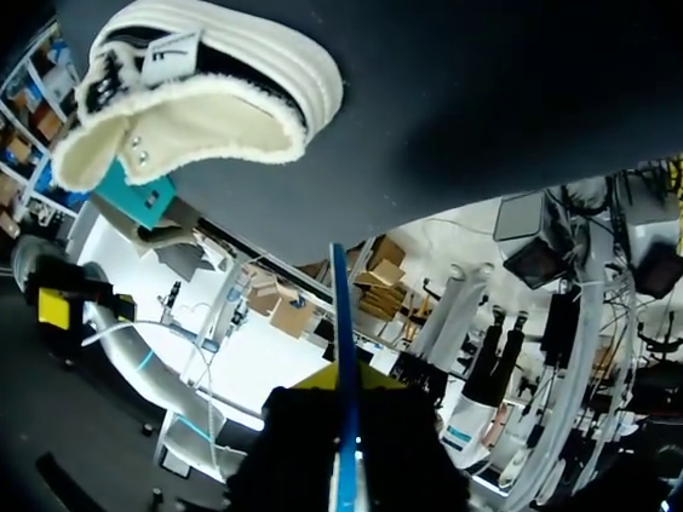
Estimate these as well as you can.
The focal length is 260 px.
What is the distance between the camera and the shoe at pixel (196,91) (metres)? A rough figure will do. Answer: 0.09 metres
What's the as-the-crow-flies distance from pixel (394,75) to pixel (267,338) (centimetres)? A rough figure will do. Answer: 342 centimetres
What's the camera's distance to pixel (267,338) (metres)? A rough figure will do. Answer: 3.15 metres
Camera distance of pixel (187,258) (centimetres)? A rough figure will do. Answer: 279 centimetres
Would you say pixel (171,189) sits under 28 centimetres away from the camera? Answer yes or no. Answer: No
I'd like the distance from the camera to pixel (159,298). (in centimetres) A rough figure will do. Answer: 158 centimetres
